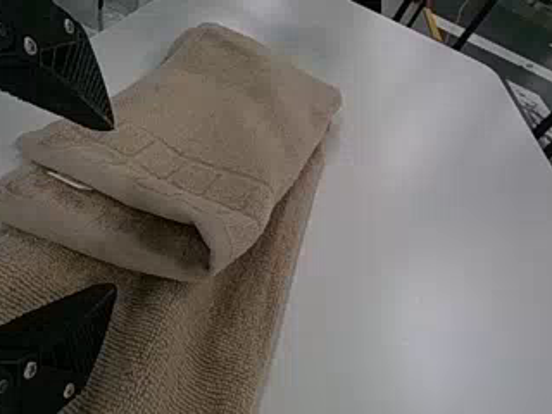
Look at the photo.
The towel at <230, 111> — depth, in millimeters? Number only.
311
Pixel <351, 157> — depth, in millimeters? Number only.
381
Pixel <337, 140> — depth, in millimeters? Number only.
394
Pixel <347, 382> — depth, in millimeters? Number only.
220
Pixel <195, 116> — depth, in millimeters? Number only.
297
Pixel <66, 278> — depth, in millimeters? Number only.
188
